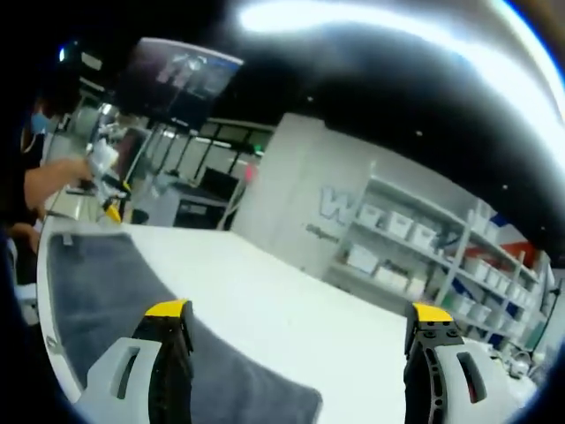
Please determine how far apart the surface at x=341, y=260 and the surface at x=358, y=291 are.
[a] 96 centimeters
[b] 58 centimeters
[b]
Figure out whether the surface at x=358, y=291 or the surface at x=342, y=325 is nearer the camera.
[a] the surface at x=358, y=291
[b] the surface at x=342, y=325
[b]
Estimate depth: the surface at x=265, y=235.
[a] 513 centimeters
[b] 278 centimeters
[b]
